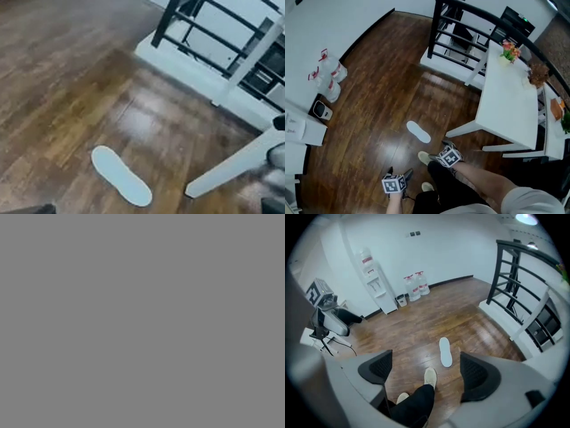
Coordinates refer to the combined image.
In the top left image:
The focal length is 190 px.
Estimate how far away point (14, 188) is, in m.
0.609
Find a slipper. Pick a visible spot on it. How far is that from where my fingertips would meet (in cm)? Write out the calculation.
Where the fingertips would meet: at (171, 199), depth ≈ 11.0 cm
Slipper: at (122, 176), depth ≈ 82.5 cm
Forward = object depth - fingertip depth = 82.5 - 11.0 = 71.5 cm
Right of the fingertips ≈ -17.0 cm
Down from the fingertips ≈ 24.0 cm
Distance = √(forward² + right² + down²) = √(71.5² + (-17.0)² + 24.0²) = 77.3 cm
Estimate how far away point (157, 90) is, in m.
1.311
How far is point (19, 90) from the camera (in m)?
0.870
